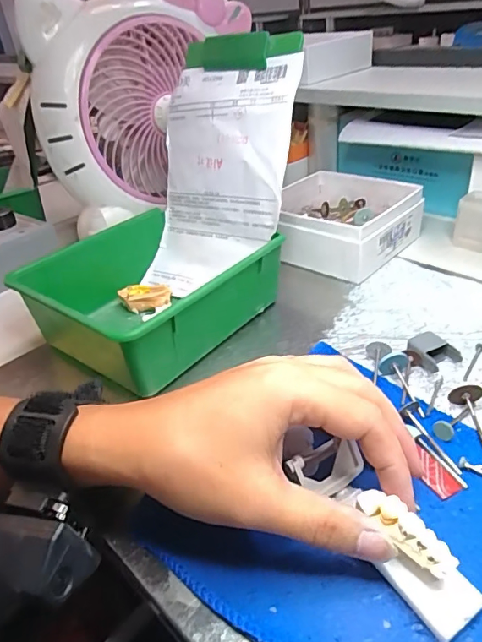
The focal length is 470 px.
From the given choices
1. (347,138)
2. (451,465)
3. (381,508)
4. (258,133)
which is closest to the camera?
(381,508)

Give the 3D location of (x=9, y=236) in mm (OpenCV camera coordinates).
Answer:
(-242, -88, 494)

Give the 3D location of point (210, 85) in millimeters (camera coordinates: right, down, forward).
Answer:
(-26, -203, 406)

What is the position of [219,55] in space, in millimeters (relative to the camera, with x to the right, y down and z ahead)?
(-18, -221, 391)

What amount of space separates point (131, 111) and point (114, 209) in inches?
4.10

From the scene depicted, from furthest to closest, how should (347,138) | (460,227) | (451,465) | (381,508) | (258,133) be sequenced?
1. (347,138)
2. (460,227)
3. (258,133)
4. (451,465)
5. (381,508)

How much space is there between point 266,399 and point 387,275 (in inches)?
10.87

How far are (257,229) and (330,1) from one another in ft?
7.440

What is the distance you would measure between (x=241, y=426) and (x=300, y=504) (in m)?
0.042

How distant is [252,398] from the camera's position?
210 mm

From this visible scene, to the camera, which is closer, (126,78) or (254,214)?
(254,214)

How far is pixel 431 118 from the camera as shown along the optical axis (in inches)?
18.55

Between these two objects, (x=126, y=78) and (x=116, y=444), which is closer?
(x=116, y=444)

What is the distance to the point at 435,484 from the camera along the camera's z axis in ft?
0.828

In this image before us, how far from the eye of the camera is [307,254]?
45.5cm

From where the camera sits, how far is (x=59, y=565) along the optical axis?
20.6 cm

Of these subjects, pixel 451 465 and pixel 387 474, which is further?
pixel 451 465

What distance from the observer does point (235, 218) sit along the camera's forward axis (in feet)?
1.347

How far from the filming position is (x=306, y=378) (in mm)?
215

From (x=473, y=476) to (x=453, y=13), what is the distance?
2.115 meters

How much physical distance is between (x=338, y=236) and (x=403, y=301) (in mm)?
81

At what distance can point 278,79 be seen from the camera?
1.185 ft

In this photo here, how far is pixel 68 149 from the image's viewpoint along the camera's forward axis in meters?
0.475
